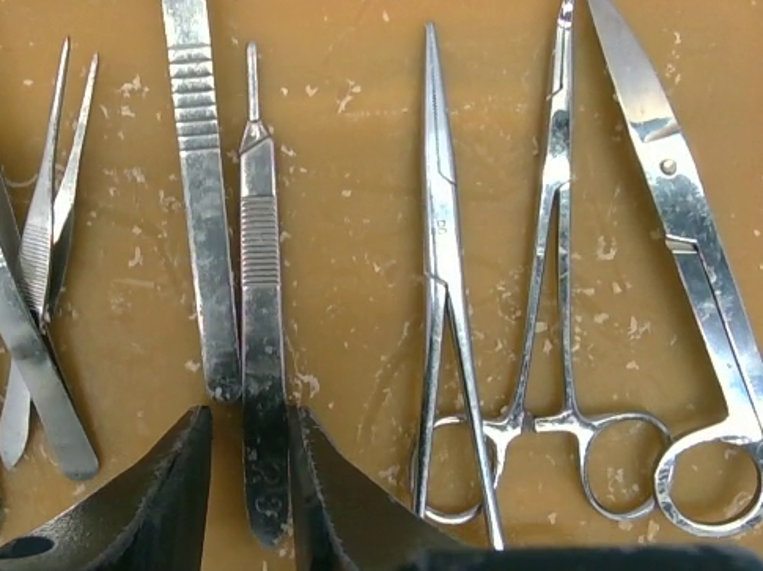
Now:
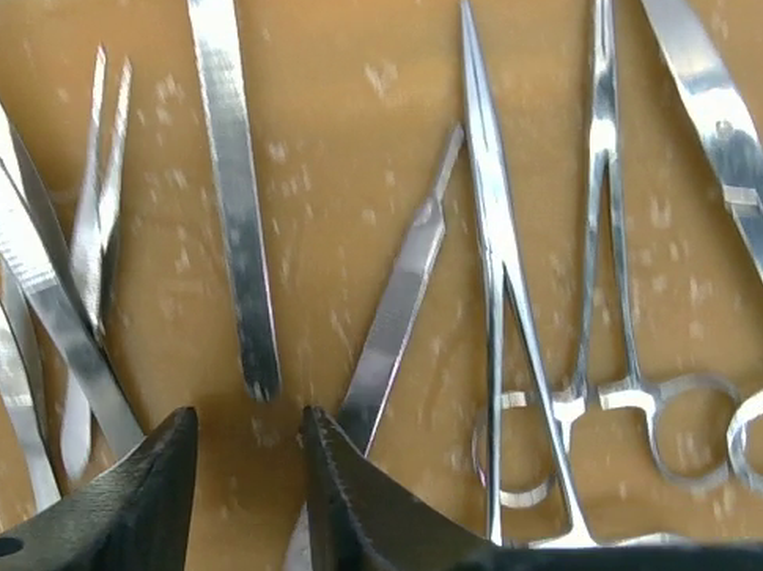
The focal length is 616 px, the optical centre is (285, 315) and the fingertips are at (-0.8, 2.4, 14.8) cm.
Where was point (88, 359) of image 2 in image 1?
[32, 348]
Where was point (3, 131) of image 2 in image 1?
out of view
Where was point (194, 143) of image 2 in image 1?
[156, 143]
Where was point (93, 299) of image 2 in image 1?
[40, 288]
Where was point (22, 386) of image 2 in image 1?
out of view
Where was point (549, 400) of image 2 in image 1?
[480, 426]
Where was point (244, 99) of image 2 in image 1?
[215, 107]
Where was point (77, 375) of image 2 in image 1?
[20, 363]
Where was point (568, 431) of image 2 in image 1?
[503, 454]
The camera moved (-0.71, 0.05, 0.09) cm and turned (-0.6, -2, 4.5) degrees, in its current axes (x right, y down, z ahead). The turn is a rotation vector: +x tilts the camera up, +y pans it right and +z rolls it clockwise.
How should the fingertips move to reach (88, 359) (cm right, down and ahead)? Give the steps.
In image 1: (32, 348)
Lens distortion: small
Corrected for the turn = (32, 348) rotated by (0.6, 2, -4.5) degrees = (60, 360)
Shift in x = 60 - 88 = -28 px
Pixels from centre = 60 - 285 = -225 px
Depth = (focal length * move right - pixels from centre * move ahead) / shift = (616 * (-0.71) - (-225) * 0.09) / (-28) = (-437.36 - (-20.25)) / (-28) = -417.11 / (-28) = 14.9 cm
Right of the camera = (x - centre x) * depth / focal length = (88 - 285) * 14.9 / 616 = -4.8 cm
Down from the camera = (y - centre y) * depth / focal length = (359 - 315) * 14.9 / 616 = 1.1 cm
From the fingertips = (right, down, depth) - fingertips = (-4.8, 1.1, 14.9) - (-0.8, 2.4, 14.8) = (-4.0, -1.3, 0.1) cm
Would closing now pinch that exact spot? maybe
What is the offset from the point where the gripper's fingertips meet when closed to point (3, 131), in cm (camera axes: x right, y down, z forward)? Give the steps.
In image 1: out of view, so can't triangulate
Depth by eye ≈ 13.5 cm
Right of the camera = (x - centre x) * depth / focal length = (3 - 285) * 13.5 / 616 = -6.2 cm
Down from the camera = (y - centre y) * depth / focal length = (131 - 315) * 13.5 / 616 = -4.0 cm
From the fingertips = (right, down, depth) - fingertips = (-6.2, -4.0, 13.5) - (-0.8, 2.4, 14.8) = (-5.4, -6.4, -1.3) cm
Would closing now pinch that exact spot? no
